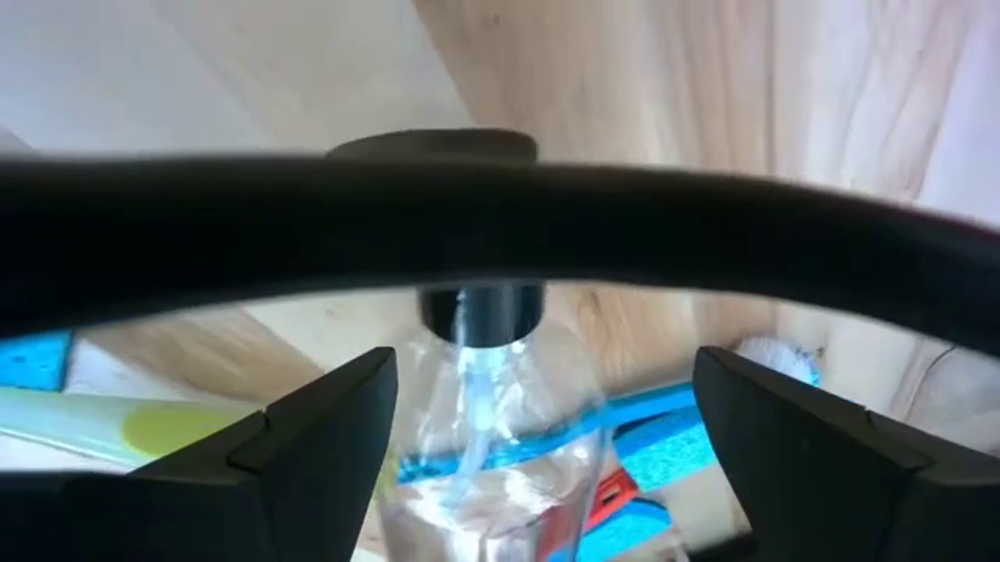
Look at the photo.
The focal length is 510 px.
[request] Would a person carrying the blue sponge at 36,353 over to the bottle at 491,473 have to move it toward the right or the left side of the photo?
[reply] right
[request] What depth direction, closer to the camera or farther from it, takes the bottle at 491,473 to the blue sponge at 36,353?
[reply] closer
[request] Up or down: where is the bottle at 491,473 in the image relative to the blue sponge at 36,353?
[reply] down
